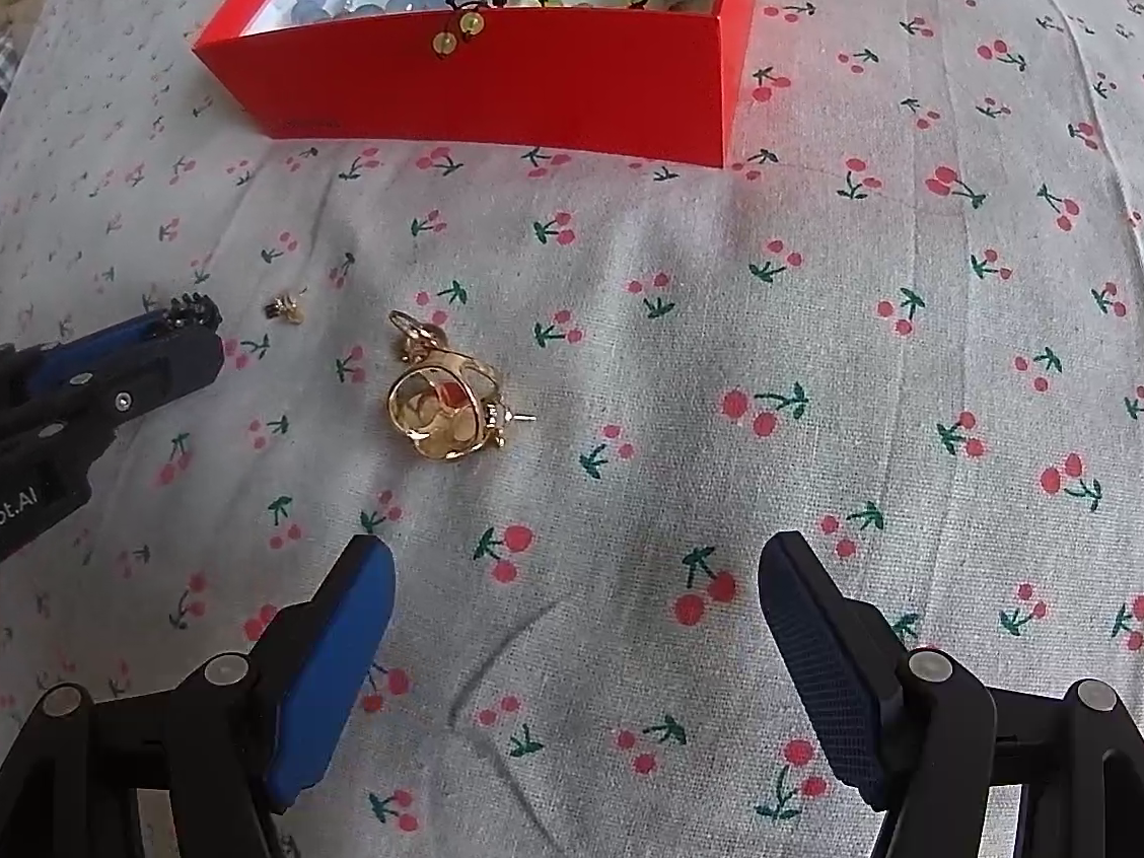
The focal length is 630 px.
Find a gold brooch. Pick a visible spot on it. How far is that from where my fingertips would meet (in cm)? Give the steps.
Where the fingertips would meet: pixel (583, 552), depth ≈ 12.9 cm
Gold brooch: pixel (445, 412), depth ≈ 14.5 cm
Forward = object depth − fingertip depth = 14.5 − 12.9 = 1.6 cm
Right of the fingertips ≈ -3.2 cm
Down from the fingertips ≈ -2.9 cm
Total distance = √(forward² + right² + down²) = √(1.6² + (-3.2)² + (-2.9)²) = 4.6 cm
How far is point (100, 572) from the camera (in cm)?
14.9
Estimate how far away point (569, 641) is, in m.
0.124
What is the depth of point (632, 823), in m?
0.102
